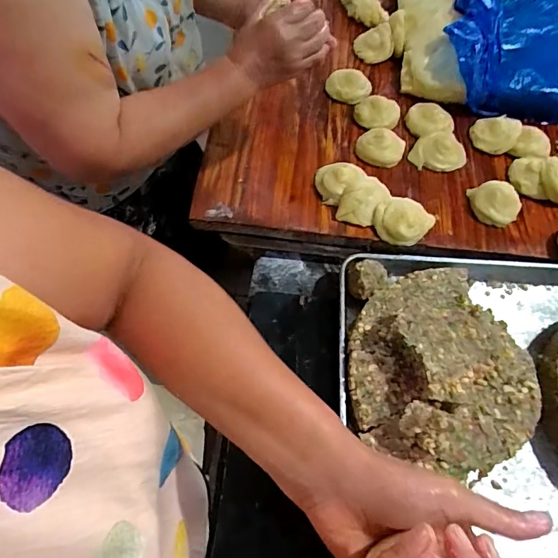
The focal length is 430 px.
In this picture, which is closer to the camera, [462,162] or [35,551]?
[35,551]

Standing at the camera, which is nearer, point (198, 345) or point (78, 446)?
point (78, 446)

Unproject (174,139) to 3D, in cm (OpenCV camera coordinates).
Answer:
(-12.9, -17.2, 53.4)

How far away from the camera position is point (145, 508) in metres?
0.246

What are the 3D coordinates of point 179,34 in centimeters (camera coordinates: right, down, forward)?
(-14.4, -35.2, 62.2)

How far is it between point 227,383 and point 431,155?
0.609 m

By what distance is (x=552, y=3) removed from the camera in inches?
34.03

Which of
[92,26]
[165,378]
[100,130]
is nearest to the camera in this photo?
[165,378]

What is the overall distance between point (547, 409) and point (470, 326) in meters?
0.147

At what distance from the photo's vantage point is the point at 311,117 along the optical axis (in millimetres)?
819

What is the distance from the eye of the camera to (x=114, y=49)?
47.7 cm

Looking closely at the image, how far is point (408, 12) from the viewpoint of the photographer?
0.902 metres

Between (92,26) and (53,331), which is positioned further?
(92,26)

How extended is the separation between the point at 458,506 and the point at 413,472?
29 mm

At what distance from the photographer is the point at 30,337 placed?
0.195 meters

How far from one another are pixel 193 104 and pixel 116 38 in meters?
0.105

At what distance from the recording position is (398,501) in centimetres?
25.1

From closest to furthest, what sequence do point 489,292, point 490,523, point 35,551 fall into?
point 35,551 < point 490,523 < point 489,292

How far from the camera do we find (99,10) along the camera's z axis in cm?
44.0

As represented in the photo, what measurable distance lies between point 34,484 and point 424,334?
1.460 ft

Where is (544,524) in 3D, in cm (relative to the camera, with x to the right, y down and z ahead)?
(15.4, 14.2, 25.1)

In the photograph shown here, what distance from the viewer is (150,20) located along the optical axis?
0.512 m

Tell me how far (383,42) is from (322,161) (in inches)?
12.67
